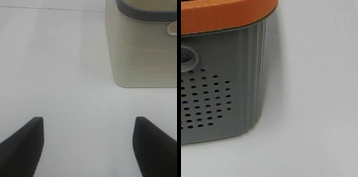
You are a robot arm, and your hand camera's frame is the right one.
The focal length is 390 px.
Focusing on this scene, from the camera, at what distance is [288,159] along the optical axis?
16.70 inches

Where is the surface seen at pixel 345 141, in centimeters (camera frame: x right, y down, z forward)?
(8.7, 6.1, 44.3)

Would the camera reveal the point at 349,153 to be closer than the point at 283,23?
Yes

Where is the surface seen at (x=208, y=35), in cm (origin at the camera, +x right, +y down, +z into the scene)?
(-4.8, -4.2, 30.8)

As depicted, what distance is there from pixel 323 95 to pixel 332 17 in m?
0.166

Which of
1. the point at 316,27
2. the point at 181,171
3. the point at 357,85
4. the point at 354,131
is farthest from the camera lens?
the point at 316,27

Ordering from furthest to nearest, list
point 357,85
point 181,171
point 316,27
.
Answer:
1. point 316,27
2. point 357,85
3. point 181,171

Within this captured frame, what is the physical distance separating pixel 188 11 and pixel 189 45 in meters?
0.035

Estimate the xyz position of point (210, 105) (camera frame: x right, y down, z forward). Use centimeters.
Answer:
(-5.8, 1.7, 38.3)

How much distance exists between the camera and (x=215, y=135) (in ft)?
1.399

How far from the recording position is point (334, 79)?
1.675ft

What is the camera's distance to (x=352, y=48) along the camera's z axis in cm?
55.4

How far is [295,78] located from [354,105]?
0.084m

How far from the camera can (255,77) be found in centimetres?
38.2

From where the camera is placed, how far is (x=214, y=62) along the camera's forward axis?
336 millimetres

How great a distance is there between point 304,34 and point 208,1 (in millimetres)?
300

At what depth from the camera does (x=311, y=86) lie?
1.642ft

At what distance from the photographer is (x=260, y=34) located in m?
0.341

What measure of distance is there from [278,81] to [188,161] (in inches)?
6.25

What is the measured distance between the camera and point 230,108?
1.296 feet

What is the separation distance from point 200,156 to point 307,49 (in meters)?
0.222

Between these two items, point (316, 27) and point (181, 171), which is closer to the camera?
point (181, 171)

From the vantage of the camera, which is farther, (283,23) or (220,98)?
(283,23)
